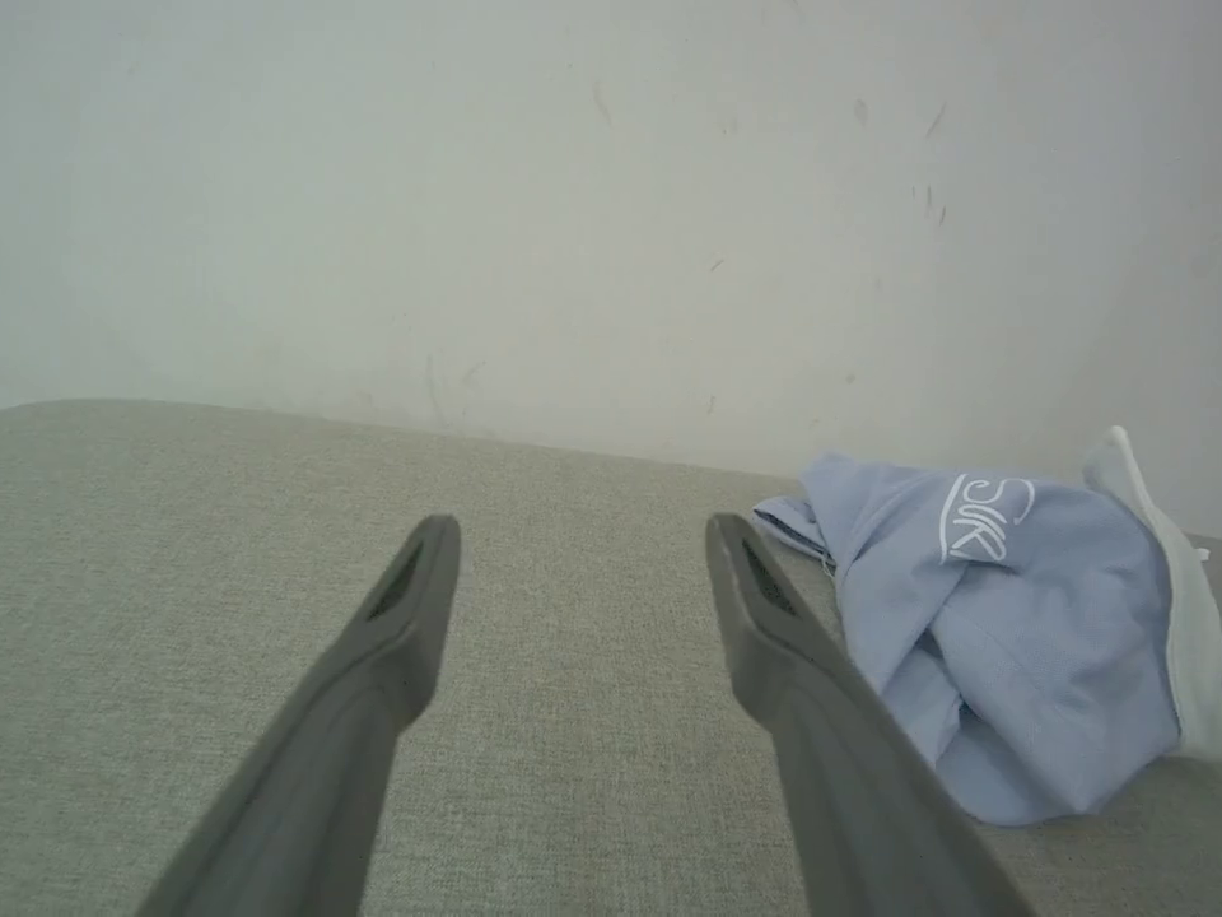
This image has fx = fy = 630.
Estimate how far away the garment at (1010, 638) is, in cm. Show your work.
Physical size ≈ 13.4 cm
Endpoints: (955, 471), (1069, 813)
Size in the image = √((1069 - 955)² + (813 - 471)²) = 360 px
Distance from the camera = focal length × physical size / size in the image = 630 × 13.4 / 360 = 23.4 cm
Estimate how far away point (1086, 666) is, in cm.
21.7
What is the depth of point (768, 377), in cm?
57.8
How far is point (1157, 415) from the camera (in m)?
0.60
